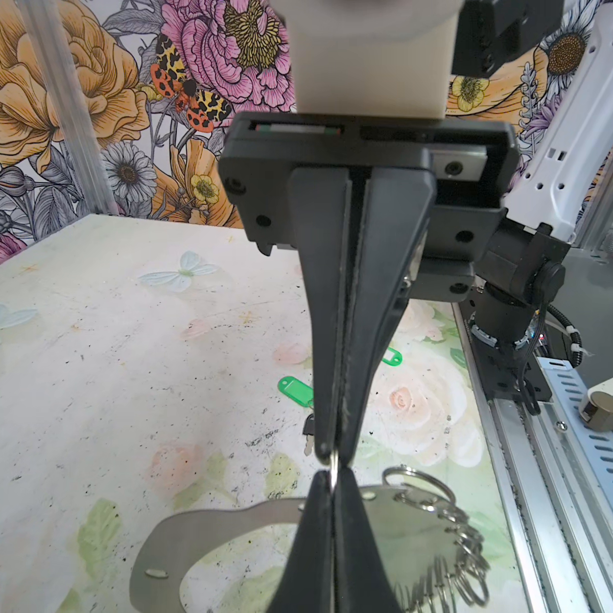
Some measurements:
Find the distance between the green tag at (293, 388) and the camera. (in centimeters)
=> About 37.6 cm.
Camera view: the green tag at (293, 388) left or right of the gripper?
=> Left.
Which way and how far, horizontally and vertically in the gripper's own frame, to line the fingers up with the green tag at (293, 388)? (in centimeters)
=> 4.7 cm left, 16.6 cm down.
